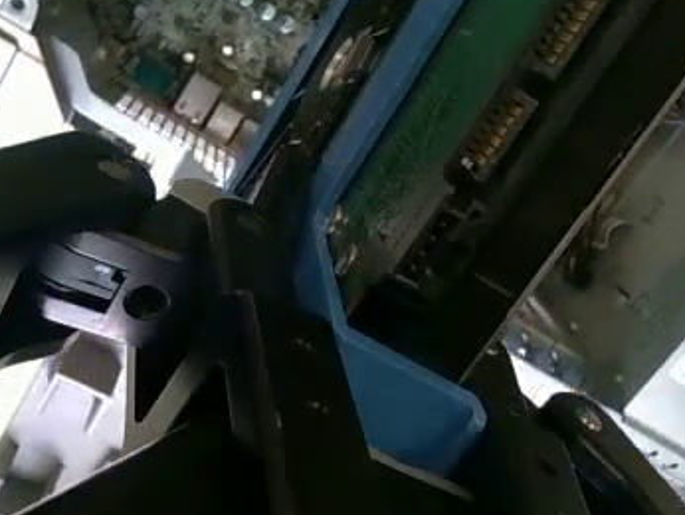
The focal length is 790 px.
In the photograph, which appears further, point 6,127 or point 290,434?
point 6,127

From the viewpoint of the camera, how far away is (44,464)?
54.5 centimetres

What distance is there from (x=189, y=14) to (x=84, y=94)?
14.1 cm

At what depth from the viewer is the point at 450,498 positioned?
100 mm

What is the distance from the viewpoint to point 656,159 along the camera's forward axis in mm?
464

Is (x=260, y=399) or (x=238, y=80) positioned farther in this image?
(x=238, y=80)

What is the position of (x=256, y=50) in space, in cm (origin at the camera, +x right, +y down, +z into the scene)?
(-4.9, -11.7, 44.1)

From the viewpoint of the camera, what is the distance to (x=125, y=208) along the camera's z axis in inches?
4.23

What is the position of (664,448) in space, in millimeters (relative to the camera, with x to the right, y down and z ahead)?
(157, 93, 387)

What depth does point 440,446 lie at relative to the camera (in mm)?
112

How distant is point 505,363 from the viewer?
12.6 centimetres

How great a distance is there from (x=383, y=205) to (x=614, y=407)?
0.295 meters

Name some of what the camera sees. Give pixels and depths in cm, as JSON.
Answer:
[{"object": "blue rail", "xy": [404, 379], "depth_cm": 10.9}]

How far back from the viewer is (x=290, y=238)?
0.435 ft

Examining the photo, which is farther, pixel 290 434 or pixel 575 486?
pixel 575 486

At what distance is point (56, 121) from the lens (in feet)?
0.993

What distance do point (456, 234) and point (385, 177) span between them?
0.020 meters

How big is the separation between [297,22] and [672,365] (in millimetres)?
265
